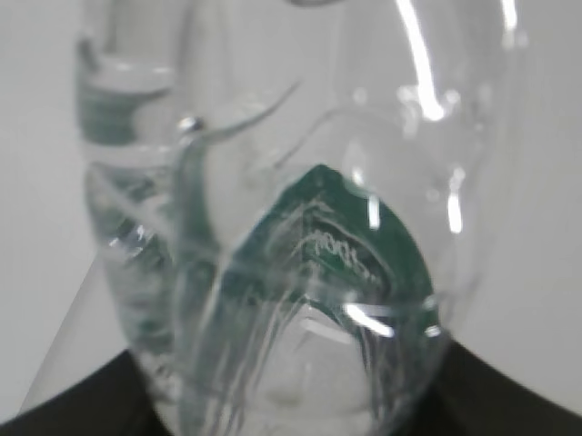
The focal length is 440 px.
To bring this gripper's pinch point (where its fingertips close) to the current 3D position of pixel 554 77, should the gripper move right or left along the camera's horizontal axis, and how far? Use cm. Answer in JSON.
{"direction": "right", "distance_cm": 18.9}

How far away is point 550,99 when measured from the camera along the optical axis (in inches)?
12.71

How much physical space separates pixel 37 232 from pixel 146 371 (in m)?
0.47

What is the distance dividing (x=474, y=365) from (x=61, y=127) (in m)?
0.51

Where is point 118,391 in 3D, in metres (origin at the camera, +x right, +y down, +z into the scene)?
(-0.027, 0.029, 0.069)

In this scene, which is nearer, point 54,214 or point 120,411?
point 120,411

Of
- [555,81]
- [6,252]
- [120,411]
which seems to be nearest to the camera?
[120,411]

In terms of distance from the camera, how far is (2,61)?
15.91 inches

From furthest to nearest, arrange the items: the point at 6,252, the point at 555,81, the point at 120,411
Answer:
1. the point at 6,252
2. the point at 555,81
3. the point at 120,411

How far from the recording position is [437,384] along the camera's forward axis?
72 millimetres

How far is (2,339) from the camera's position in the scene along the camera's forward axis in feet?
1.57

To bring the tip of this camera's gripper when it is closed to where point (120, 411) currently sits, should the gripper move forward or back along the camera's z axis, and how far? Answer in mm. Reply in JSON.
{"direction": "back", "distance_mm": 58}

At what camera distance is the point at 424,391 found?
73mm

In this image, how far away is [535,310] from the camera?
1.034ft

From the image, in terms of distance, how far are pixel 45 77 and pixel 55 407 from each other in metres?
0.47

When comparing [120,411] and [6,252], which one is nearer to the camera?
[120,411]

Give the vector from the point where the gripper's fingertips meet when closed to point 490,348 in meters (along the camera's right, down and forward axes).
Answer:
(0.145, 0.082, 0.207)

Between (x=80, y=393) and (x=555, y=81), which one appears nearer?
(x=80, y=393)

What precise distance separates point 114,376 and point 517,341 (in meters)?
0.32

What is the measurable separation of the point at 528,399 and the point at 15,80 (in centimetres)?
48.4

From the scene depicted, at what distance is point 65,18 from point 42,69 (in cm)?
5.8

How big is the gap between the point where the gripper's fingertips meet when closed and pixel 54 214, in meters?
0.44

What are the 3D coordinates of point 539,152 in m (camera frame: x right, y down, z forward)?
(0.176, -0.036, 0.320)

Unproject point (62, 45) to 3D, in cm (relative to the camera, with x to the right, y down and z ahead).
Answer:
(-23.8, -16.1, 46.4)

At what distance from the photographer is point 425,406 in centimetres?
7.1

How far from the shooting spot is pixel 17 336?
0.49 metres

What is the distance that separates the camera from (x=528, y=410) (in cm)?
6.3
